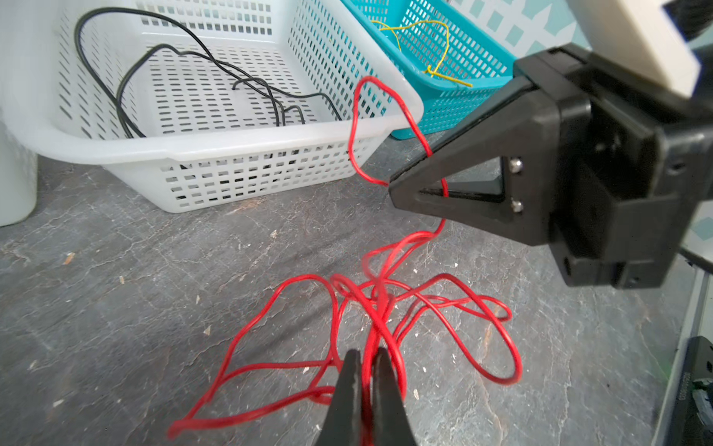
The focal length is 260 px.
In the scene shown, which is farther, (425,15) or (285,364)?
(425,15)

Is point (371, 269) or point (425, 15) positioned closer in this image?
point (371, 269)

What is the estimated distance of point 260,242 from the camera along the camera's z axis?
0.24 metres

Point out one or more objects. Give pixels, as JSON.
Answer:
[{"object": "red cable", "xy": [376, 323]}]

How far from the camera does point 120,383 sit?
6.44 inches

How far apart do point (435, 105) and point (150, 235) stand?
0.32 m

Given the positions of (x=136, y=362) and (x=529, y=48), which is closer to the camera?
(x=136, y=362)

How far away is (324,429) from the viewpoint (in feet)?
0.21

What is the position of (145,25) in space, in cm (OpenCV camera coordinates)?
(-26.7, -23.4, 32.9)

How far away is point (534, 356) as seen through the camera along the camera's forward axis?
0.820ft

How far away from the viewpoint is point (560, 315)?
0.940 feet

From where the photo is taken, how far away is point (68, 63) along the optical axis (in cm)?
16.9

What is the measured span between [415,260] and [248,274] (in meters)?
0.16

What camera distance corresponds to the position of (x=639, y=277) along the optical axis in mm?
97

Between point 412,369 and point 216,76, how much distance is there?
0.39 meters

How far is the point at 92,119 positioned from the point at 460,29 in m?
0.54

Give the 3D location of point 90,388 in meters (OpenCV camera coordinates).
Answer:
(-0.158, 0.092, 0.159)

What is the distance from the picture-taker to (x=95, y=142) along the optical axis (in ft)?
0.41
